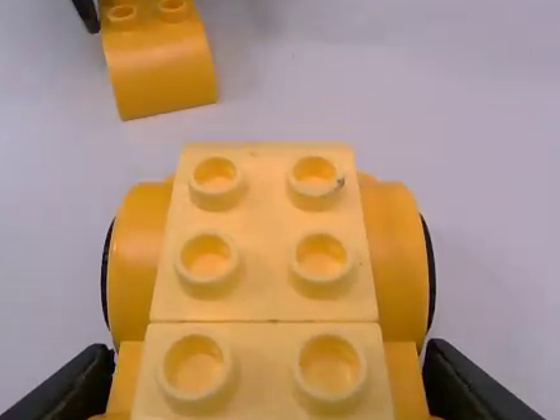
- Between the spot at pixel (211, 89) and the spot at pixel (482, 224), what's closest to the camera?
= spot at pixel (482, 224)
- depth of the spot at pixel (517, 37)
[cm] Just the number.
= 19
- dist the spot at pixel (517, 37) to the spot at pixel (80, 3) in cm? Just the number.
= 16
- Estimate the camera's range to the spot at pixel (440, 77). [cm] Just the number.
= 17
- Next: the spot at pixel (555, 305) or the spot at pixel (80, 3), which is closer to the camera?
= spot at pixel (555, 305)
